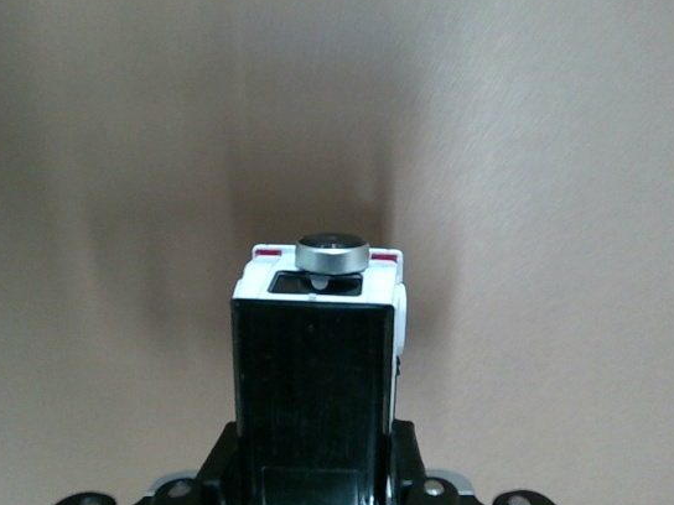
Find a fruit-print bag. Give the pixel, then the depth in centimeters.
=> There isn't a fruit-print bag in this view.
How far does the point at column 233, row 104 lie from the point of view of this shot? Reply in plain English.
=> The distance from the camera to the point at column 233, row 104 is 17 cm.
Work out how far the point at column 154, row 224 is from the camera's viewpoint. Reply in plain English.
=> As far as I can tell, the point at column 154, row 224 is 18 cm from the camera.
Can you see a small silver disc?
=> Yes.
